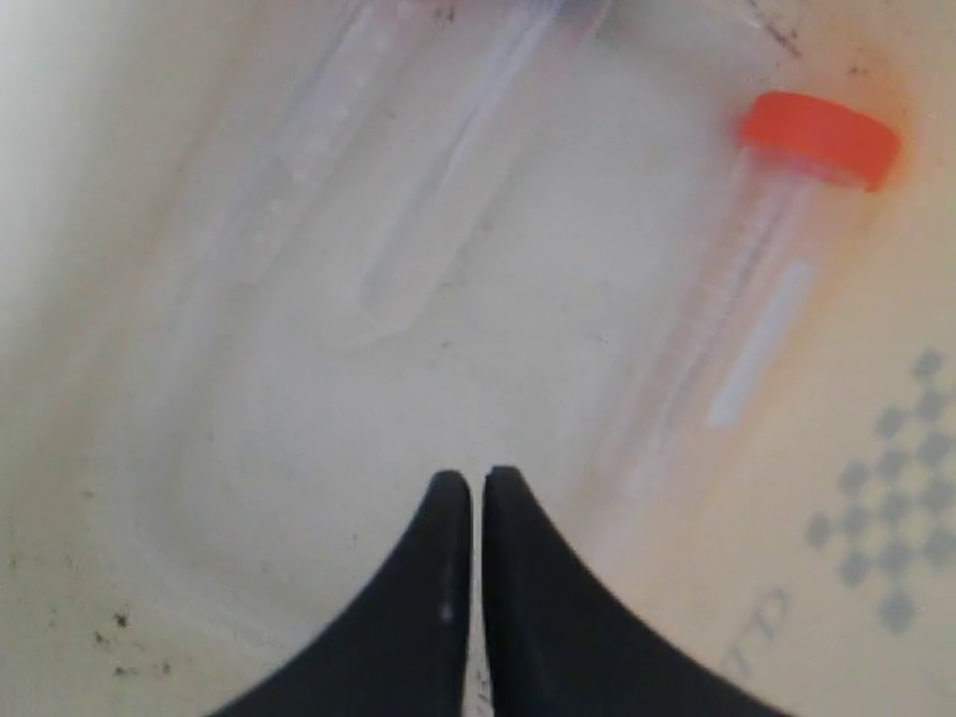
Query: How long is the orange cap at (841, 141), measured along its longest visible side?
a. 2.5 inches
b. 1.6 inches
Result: b
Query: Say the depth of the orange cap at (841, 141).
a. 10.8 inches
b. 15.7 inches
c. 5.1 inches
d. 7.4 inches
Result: d
